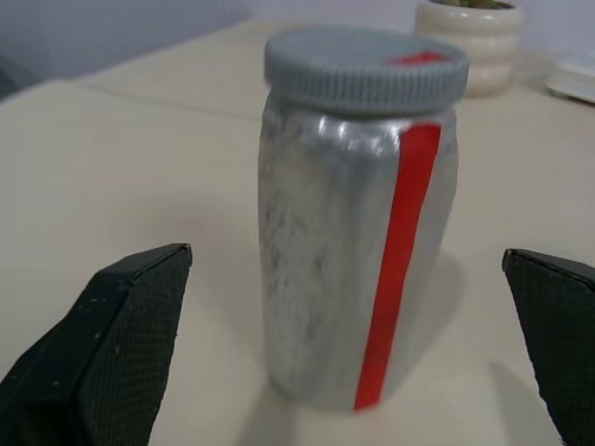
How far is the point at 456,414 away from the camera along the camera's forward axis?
13.3 cm

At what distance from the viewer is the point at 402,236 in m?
0.11

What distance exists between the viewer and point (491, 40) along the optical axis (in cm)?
41.3

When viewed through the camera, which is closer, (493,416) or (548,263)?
(548,263)

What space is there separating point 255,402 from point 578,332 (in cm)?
9.4

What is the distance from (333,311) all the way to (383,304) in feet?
0.04

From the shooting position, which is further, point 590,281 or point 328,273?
point 328,273

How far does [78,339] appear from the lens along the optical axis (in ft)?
0.21

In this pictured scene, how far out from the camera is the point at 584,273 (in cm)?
7.7

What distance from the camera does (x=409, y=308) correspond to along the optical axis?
133mm

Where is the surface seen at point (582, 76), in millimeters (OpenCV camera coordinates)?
(254, -131, 405)

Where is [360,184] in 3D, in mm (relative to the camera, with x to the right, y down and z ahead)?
(14, -8, 101)

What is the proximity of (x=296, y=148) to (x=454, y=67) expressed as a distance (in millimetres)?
39

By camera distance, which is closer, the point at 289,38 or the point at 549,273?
the point at 549,273

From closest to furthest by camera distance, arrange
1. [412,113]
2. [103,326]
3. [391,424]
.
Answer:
[103,326]
[412,113]
[391,424]

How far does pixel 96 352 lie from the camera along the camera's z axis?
0.06 metres

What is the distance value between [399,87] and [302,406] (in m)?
0.09

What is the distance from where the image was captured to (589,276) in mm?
75

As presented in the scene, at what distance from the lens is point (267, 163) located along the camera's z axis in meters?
0.11

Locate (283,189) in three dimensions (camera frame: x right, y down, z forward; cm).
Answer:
(-0.3, -0.8, 11.0)

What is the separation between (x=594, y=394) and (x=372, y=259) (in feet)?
0.18

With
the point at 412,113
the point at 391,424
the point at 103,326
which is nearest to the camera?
the point at 103,326

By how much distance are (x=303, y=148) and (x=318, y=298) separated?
0.136 ft
